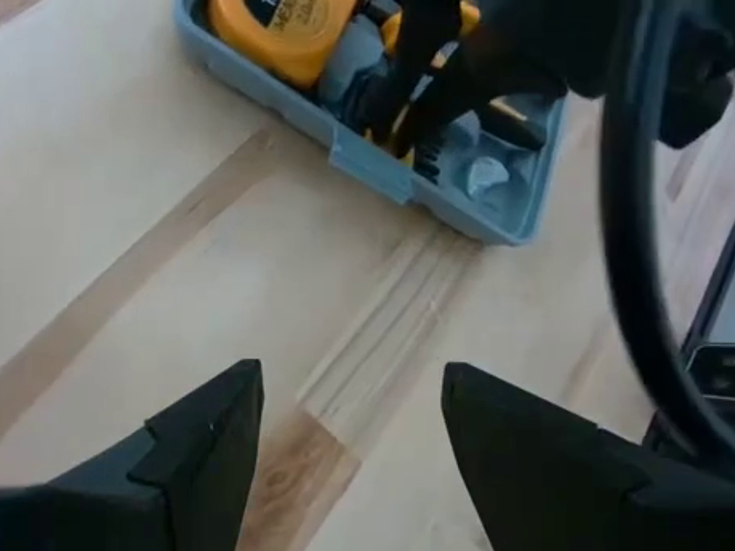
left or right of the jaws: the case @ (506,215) Right for the case @ (506,215).
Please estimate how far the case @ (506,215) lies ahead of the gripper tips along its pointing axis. The case @ (506,215) is 183 millimeters ahead.
